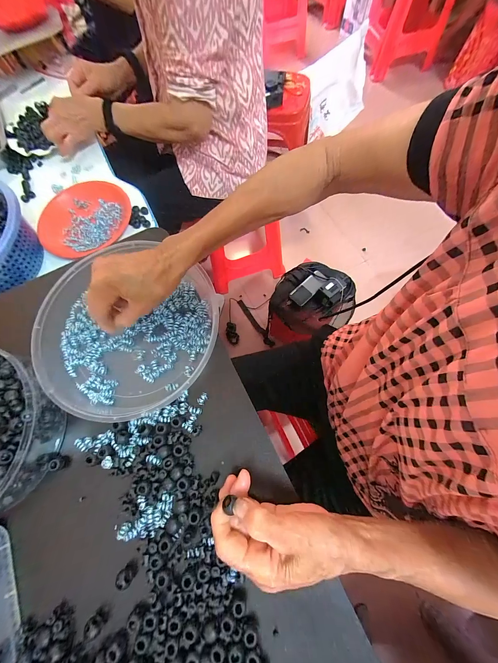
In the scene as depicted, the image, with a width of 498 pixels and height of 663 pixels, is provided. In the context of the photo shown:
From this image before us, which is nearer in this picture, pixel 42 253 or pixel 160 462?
pixel 160 462

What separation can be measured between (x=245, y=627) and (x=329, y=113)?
190.5 centimetres

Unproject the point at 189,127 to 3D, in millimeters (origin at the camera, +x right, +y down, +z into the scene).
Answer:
(-129, -442, 518)

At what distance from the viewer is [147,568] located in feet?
0.80

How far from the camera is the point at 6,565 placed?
0.26m

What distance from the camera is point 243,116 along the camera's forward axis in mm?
567

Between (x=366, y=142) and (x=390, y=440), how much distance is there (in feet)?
1.07

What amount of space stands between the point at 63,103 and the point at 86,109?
60mm

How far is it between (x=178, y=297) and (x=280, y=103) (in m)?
1.05

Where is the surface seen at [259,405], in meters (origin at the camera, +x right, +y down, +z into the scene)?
(0.022, 0.154, 0.501)

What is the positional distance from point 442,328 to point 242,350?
910mm

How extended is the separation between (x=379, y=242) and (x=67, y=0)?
7.066ft

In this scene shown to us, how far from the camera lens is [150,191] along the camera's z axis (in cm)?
67.7

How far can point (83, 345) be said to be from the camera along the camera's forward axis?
32.4 centimetres

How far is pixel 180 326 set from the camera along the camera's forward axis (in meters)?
0.32

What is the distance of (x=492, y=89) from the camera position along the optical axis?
0.16m

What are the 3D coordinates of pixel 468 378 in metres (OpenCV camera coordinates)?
(0.162, 0.035, 0.177)

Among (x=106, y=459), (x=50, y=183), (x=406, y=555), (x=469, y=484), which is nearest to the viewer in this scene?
(x=469, y=484)

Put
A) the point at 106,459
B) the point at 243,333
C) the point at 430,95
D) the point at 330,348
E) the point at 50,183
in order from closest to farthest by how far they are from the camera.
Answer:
the point at 106,459, the point at 330,348, the point at 50,183, the point at 243,333, the point at 430,95

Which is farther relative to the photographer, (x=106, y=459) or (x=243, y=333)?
(x=243, y=333)

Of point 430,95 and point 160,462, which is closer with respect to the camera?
point 160,462

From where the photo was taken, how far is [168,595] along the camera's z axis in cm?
23.6

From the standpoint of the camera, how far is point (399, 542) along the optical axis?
238 millimetres
